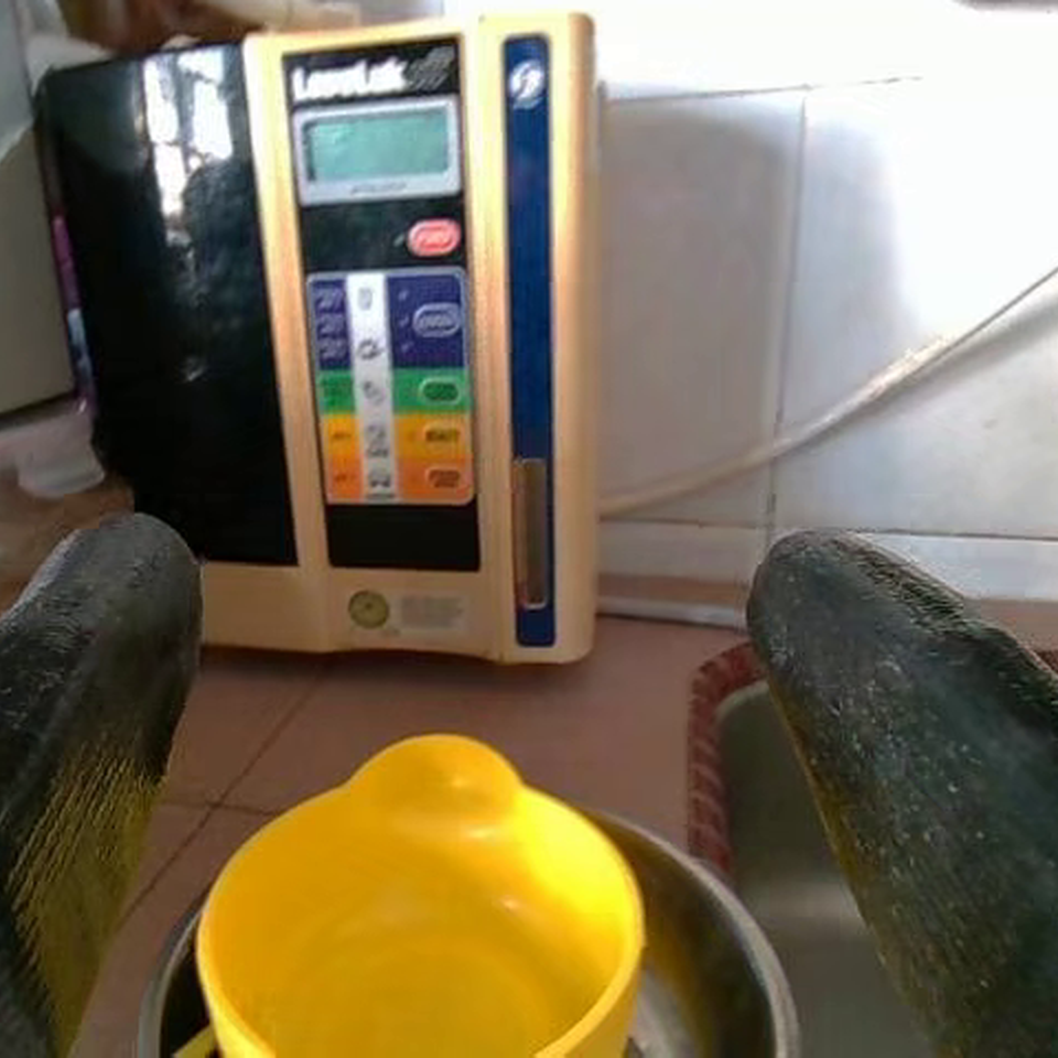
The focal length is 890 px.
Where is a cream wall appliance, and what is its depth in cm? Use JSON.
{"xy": [331, 230], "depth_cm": 36.5}
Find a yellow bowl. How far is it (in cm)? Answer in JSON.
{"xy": [433, 909], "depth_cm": 25.3}
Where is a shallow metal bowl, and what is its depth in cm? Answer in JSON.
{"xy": [713, 1001], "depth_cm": 23.0}
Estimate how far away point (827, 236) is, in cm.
47.5
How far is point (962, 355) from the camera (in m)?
0.474
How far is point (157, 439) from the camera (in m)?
0.416
